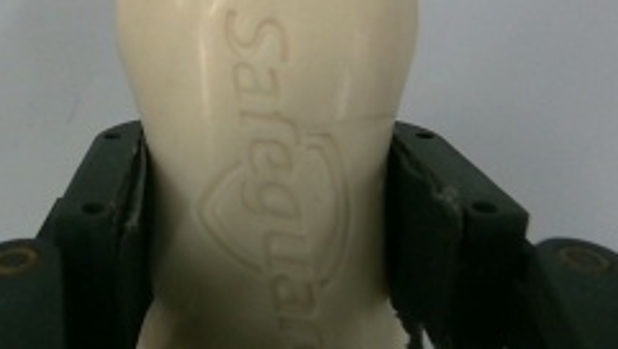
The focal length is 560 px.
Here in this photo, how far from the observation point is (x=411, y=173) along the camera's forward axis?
87 millimetres

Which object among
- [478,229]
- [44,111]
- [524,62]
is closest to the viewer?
[478,229]

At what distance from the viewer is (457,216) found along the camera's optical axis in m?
0.076

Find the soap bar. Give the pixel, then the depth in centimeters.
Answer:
(270,173), 8.1 centimeters

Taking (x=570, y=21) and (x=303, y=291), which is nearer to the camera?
(x=303, y=291)

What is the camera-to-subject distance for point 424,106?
0.155 m

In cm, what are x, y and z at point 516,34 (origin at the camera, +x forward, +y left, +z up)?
(15.6, -5.5, 3.8)

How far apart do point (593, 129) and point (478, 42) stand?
0.131ft

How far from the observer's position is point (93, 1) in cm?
13.4

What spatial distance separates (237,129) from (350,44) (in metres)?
0.020

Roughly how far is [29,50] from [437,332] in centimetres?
11.6

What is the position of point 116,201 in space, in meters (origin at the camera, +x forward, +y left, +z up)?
(0.073, 0.026, -0.004)

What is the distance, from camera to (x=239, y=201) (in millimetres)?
81

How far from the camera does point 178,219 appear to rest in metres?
0.084

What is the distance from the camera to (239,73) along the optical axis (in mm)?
78

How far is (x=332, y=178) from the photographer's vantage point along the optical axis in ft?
0.273

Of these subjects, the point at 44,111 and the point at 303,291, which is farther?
the point at 44,111
